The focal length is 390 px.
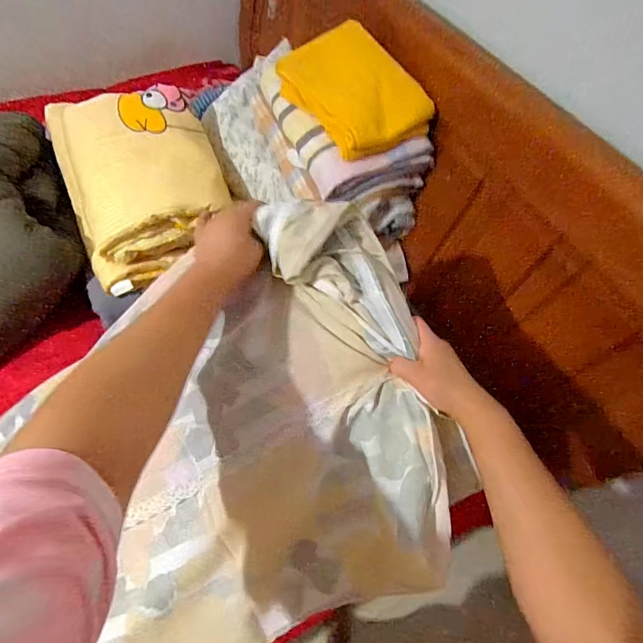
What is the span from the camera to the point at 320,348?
0.462 metres

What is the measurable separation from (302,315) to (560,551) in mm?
330

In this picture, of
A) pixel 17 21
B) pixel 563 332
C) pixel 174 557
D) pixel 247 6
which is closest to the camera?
pixel 174 557

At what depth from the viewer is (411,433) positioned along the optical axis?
42.8 cm

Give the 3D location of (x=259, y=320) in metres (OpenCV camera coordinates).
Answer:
(-0.071, -0.001, 0.456)

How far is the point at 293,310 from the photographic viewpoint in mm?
466

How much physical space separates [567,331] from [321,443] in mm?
558

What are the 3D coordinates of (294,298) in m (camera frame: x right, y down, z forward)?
(-0.032, -0.027, 0.467)

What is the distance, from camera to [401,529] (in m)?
0.398

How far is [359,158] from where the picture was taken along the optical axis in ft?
2.473

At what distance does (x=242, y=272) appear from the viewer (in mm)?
458

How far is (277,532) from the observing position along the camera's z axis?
0.446m

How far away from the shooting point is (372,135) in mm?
740

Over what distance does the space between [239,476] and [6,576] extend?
25.8 cm

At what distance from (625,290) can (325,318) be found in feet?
1.679

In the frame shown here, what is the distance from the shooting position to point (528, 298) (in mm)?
772

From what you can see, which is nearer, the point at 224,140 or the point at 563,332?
the point at 563,332

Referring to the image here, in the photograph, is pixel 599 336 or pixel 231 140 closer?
pixel 599 336

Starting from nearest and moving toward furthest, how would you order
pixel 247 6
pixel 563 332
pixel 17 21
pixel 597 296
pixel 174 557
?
pixel 174 557 → pixel 597 296 → pixel 563 332 → pixel 247 6 → pixel 17 21

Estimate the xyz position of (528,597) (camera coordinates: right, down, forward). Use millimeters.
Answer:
(178, 238, 339)

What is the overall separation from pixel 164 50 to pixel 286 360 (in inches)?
88.99

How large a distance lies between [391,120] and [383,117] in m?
0.018

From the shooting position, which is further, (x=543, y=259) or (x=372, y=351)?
(x=543, y=259)
